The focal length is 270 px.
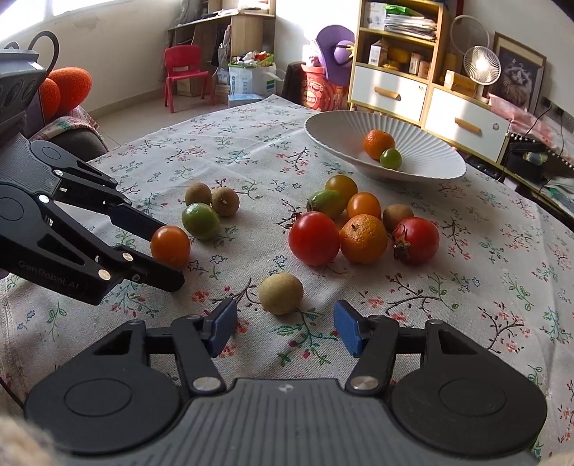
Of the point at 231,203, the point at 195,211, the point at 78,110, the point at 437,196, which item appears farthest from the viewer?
the point at 78,110

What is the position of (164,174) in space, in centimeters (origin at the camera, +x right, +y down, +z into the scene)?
(-14.3, -8.3, 28.8)

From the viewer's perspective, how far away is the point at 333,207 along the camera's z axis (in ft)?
0.73

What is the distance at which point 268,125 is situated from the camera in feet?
1.30

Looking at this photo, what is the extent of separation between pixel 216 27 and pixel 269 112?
1.78m

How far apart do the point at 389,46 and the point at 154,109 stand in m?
1.68

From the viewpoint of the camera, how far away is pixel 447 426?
0.04 m

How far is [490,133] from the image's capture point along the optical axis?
0.77 meters

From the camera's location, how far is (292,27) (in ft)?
4.40

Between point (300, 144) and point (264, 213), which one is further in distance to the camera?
point (300, 144)

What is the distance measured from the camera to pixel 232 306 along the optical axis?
0.12 m

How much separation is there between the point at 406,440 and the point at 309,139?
0.36m

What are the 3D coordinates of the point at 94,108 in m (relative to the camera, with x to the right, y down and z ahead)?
(-1.621, -1.155, 1.623)

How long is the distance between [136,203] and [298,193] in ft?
0.55

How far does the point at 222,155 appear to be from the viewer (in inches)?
12.77

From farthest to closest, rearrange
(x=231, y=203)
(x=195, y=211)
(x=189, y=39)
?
(x=189, y=39), (x=231, y=203), (x=195, y=211)

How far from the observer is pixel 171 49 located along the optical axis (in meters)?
1.45

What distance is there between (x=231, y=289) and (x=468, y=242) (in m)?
0.22

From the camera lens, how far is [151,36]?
5.244 feet

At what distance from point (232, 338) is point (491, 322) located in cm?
18.5

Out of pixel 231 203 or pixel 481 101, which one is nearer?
pixel 231 203

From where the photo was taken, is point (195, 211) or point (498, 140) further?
point (498, 140)

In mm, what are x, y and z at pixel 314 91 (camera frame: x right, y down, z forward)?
(161, -821, 1265)
